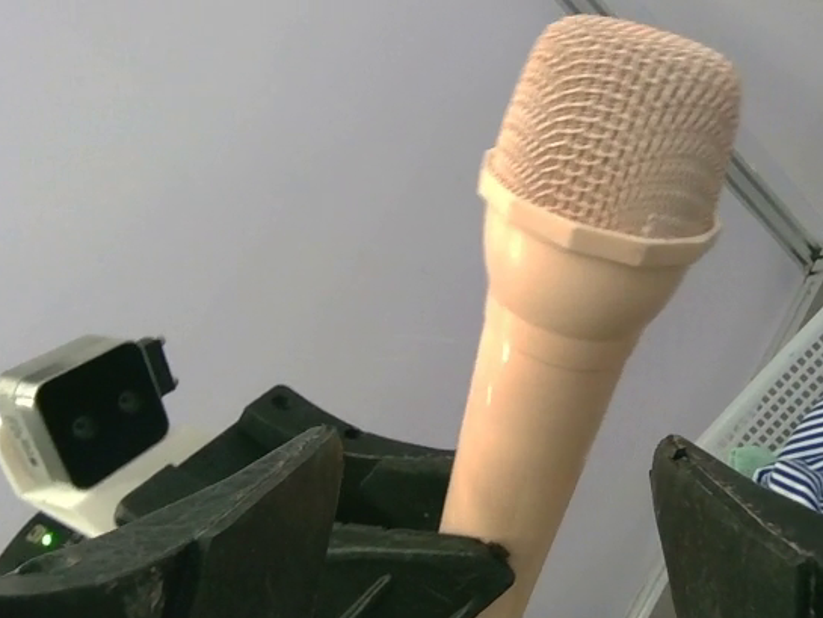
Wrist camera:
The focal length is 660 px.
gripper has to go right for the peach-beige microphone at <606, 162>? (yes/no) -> yes
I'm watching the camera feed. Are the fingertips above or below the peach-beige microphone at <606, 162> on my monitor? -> below
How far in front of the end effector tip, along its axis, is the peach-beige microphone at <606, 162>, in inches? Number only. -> 0.9
